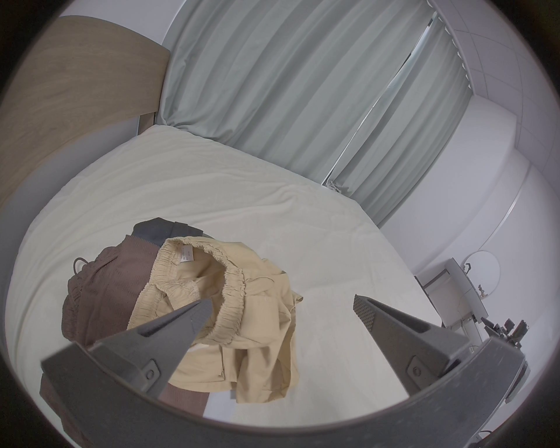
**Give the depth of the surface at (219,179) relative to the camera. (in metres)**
0.569 m

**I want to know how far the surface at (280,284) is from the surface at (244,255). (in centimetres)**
10.6 cm

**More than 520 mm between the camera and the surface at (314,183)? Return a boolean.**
true

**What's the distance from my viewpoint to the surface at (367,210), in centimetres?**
174.5 cm

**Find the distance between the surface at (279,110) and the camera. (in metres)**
0.879 m

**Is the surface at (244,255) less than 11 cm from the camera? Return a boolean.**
false

